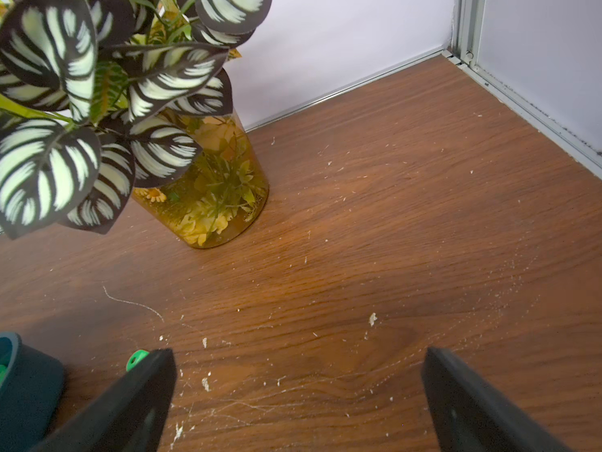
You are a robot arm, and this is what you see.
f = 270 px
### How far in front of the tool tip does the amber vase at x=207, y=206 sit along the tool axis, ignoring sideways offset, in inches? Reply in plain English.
Only counting the approach direction, the amber vase at x=207, y=206 is forward of the fingertip plane by 8.7 in.

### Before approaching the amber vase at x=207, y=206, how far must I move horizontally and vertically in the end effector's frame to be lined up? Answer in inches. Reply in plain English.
Aligning the claw with the amber vase at x=207, y=206 in gripper coordinates takes 3.9 in left and 1.9 in down.

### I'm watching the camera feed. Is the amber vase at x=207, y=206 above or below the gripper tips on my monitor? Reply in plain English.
In the photo, the amber vase at x=207, y=206 is above the gripper tips.

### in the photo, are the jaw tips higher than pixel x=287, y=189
No.

